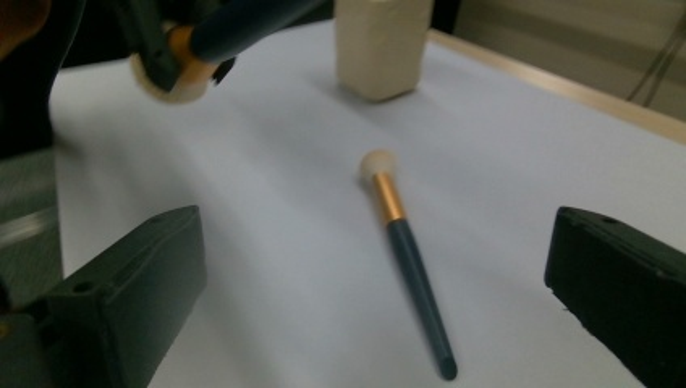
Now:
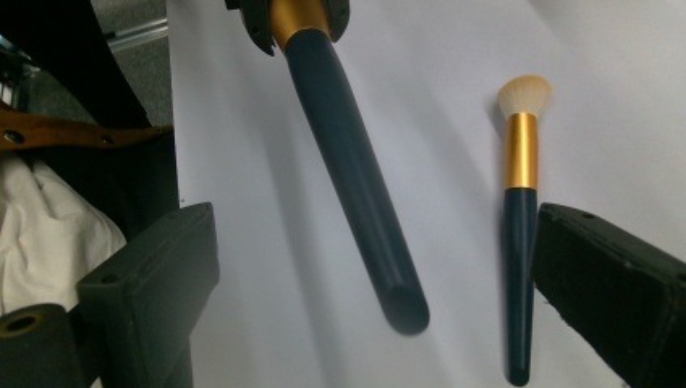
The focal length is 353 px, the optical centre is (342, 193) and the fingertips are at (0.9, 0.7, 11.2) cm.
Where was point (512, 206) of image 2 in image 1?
[394, 234]
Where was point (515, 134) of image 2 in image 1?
[379, 187]
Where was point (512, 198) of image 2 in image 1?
[393, 229]
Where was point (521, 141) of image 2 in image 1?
[385, 190]
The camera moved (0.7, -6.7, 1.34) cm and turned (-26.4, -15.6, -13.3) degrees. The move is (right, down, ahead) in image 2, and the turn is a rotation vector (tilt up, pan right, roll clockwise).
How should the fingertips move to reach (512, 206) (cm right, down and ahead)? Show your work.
In image 1: (394, 234)
Lens distortion: small
Without the rotation = (394, 234) rotated by (26.4, 15.6, 13.3) degrees = (513, 88)
Parallax in y = 88 - 206 = -118 px
Pixels from centre = 88 - 193 = -105 px
Depth = (focal length · move down - pixels from centre · move ahead) / parallax = (353 · (-6.7) - (-105) · 1.34) / (-118) = (-2365.1 - (-140.7)) / (-118) = -2224.4 / (-118) = 18.9 cm
Right of the camera = (x - centre x) · depth / focal length = (512 - 342) · 18.9 / 353 = 9.1 cm
Down from the camera = (y - centre y) · depth / focal length = (206 - 193) · 18.9 / 353 = 0.7 cm
Offset = (right, down, depth) - fingertips = (9.1, 0.7, 18.9) - (0.9, 0.7, 11.2) = (8.2, 0.0, 7.7) cm
Would closing now pinch that exact spot? no
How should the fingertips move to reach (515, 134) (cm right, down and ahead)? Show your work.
In image 1: (379, 187)
Lens distortion: small
Without the rotation = (379, 187) rotated by (26.4, 15.6, 13.3) degrees = (516, 27)
Parallax in y = 27 - 134 = -107 px
Pixels from centre = 27 - 193 = -166 px
Depth = (focal length · move down - pixels from centre · move ahead) / parallax = (353 · (-6.7) - (-166) · 1.34) / (-107) = (-2365.1 - (-222.44)) / (-107) = -2142.66 / (-107) = 20.0 cm
Right of the camera = (x - centre x) · depth / focal length = (515 - 342) · 20.0 / 353 = 9.8 cm
Down from the camera = (y - centre y) · depth / focal length = (134 - 193) · 20.0 / 353 = -3.3 cm
Offset = (right, down, depth) - fingertips = (9.8, -3.3, 20.0) - (0.9, 0.7, 11.2) = (8.9, -4.0, 8.8) cm
Would closing now pinch that exact spot? no
